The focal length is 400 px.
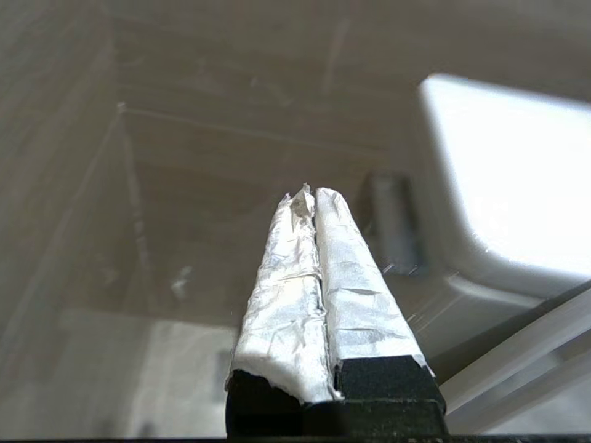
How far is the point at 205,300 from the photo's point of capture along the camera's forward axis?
0.83 m

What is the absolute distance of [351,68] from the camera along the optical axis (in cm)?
41.9

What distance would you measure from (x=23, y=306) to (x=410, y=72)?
16.55 inches

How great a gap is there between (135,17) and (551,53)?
41.0 centimetres

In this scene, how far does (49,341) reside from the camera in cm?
36.1

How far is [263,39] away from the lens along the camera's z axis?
39.6cm

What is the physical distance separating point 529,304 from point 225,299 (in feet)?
2.19

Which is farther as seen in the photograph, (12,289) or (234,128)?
(234,128)

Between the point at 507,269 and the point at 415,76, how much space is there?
27.4 centimetres

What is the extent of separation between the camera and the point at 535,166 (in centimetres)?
26.6

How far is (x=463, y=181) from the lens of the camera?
0.24 meters

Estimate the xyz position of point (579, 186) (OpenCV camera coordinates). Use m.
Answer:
(0.180, -0.022, 0.263)

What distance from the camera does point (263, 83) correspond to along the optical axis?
1.424 feet

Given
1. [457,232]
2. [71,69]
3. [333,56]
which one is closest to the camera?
[457,232]

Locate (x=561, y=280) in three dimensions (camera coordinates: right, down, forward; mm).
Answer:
(140, 31, 217)

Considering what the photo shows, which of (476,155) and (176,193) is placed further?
(176,193)

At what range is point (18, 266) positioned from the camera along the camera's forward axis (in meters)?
0.28

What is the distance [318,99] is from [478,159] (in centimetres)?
23.3

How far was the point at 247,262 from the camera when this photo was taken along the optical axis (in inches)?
27.84

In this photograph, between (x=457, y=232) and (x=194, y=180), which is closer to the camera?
(x=457, y=232)

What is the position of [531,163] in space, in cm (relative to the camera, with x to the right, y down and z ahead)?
(15.2, -3.7, 26.7)

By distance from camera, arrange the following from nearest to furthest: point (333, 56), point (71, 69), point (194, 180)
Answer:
point (71, 69) → point (333, 56) → point (194, 180)

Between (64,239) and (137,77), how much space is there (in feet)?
0.63
